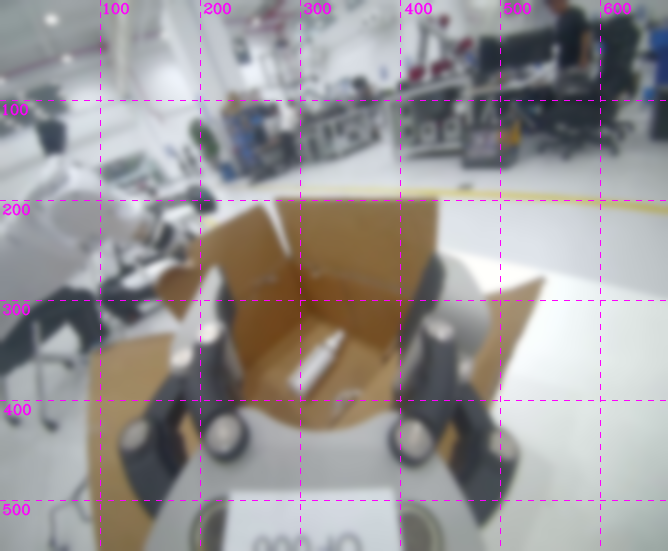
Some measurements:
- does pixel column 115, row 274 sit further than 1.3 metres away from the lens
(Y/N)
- Y.
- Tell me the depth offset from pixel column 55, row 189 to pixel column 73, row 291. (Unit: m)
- Looks like 1.35 metres.
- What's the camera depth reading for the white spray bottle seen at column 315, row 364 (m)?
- It's 0.43 metres away.
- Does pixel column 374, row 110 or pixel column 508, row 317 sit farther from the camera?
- Pixel column 374, row 110.
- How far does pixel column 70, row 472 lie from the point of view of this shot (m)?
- The depth is 1.08 metres.
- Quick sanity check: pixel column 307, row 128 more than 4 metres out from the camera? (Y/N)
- Y.
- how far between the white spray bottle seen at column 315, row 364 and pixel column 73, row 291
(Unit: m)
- Around 2.07 metres.
